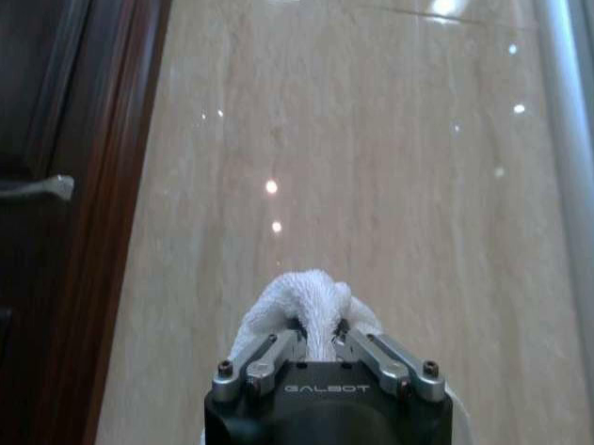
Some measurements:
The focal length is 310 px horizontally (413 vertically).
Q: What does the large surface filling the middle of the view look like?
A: It is a shiny beige, stone-like surface with faint streaks and reflected spots of light.
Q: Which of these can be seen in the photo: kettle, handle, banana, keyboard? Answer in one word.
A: Handle
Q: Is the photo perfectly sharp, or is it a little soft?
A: The photo is a little soft and grainy.
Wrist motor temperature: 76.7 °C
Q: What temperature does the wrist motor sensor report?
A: The wrist motor sensor reports 76.7 °C.
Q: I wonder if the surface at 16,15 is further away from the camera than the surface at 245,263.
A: Yes
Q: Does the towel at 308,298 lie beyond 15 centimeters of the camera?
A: Yes
